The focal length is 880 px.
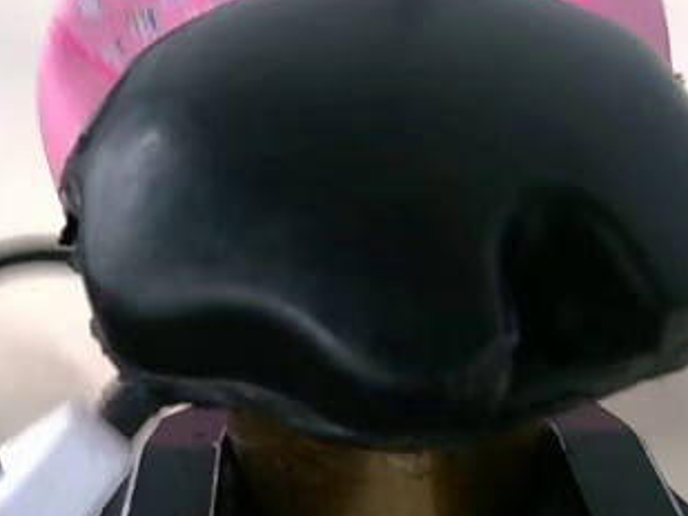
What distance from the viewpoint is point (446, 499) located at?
0.224 ft

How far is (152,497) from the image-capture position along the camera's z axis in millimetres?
67

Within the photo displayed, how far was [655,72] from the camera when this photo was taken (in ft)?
0.224

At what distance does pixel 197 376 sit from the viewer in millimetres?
58

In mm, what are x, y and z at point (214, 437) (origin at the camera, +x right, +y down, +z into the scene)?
(-11, 16, 74)

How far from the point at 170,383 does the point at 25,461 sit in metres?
0.090

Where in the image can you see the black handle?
[401, 199]

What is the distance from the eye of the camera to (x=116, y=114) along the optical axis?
2.50 inches

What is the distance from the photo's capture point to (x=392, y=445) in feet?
0.188

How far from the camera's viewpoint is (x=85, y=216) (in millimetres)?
61

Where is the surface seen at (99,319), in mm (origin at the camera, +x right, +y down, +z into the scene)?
(-17, 4, 59)

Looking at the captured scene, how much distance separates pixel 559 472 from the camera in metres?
0.071
